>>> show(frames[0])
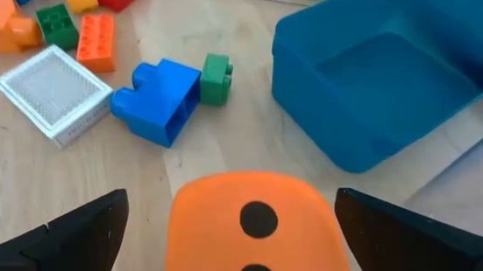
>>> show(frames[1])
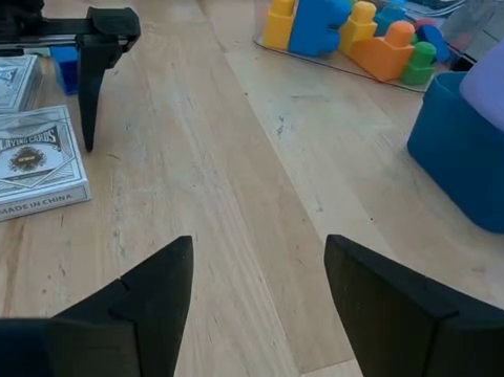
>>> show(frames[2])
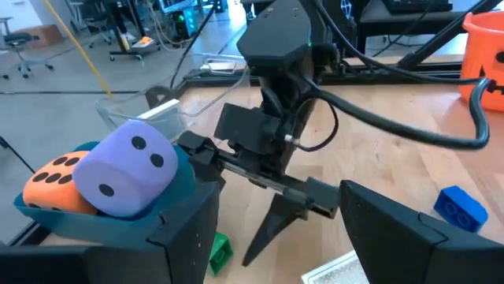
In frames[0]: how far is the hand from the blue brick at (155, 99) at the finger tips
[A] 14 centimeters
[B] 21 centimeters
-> [A]
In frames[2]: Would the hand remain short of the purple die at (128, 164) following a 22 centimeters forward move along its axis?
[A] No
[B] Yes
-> [A]
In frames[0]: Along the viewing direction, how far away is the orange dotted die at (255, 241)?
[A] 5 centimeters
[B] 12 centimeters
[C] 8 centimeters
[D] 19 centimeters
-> [B]
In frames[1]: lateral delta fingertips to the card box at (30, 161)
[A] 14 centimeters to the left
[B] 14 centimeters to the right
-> [A]
